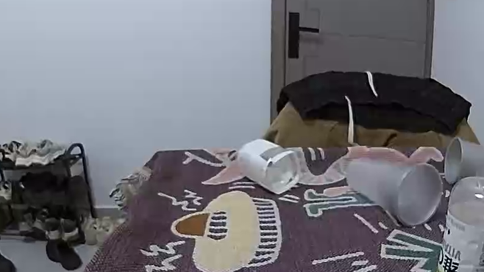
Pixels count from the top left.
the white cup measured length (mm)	107
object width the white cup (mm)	68
